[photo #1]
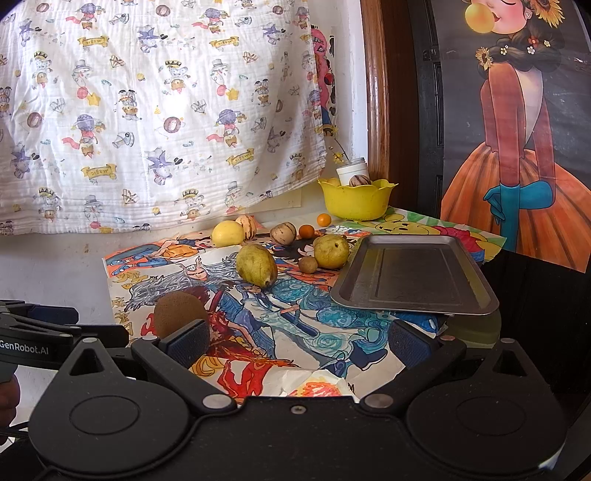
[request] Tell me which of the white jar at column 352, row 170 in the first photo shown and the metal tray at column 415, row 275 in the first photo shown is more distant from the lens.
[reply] white jar
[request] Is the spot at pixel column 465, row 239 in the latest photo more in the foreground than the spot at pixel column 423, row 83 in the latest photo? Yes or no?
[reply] yes
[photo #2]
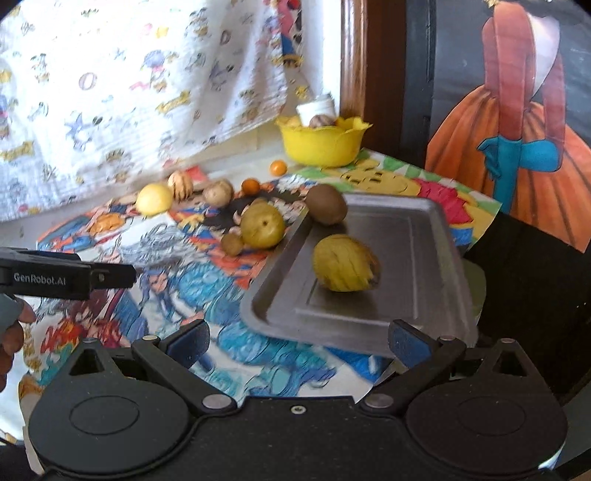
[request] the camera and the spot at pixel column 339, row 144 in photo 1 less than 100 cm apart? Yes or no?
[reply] yes
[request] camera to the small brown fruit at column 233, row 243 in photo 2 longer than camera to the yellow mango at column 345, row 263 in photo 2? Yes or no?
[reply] yes
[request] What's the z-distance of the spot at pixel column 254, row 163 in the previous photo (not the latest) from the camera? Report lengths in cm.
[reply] 60.3
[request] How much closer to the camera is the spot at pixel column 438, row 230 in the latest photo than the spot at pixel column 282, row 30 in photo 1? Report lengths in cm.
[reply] 19.8
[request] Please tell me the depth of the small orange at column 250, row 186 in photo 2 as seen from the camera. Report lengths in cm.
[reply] 45.1
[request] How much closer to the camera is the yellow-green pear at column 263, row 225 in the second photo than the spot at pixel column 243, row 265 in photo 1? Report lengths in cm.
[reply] 6.6
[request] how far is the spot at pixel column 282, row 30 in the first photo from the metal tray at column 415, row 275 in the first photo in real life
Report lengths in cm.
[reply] 65.0
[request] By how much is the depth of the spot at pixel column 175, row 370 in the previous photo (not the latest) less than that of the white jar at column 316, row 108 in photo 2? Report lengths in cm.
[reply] 44.1
